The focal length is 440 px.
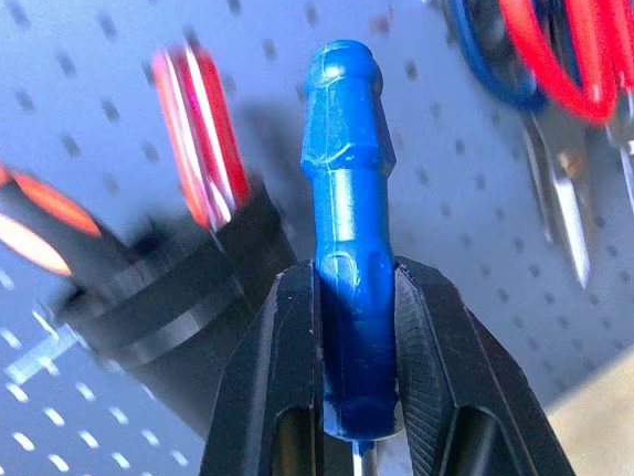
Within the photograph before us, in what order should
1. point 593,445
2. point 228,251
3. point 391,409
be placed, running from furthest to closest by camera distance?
point 593,445
point 228,251
point 391,409

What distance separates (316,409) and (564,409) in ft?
0.976

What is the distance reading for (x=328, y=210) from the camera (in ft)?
0.313

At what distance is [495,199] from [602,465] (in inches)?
7.27

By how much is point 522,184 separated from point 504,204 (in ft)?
0.047

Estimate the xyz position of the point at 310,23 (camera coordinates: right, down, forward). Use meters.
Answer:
(-0.003, -0.097, 0.196)

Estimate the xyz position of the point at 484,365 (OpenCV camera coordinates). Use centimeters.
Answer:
(2.5, 1.9, 6.6)

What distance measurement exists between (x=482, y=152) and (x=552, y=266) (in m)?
0.093

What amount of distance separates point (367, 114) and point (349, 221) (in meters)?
0.026

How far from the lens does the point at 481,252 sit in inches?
9.96

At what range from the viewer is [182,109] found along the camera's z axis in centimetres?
13.8

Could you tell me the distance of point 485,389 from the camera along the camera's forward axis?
0.205ft

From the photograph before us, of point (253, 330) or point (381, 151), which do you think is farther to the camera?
point (381, 151)

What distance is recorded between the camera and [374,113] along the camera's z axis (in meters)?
0.101

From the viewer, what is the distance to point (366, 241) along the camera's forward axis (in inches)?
3.61

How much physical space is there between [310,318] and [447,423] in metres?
0.026

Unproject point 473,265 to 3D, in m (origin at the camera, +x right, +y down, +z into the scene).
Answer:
(0.091, 0.016, 0.256)

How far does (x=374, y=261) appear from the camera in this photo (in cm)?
9.1

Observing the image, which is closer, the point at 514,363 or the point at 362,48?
the point at 514,363

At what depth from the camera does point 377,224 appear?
0.094 meters

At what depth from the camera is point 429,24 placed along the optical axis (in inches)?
7.93

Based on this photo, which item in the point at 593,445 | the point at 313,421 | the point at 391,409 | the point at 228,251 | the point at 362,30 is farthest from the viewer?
the point at 593,445
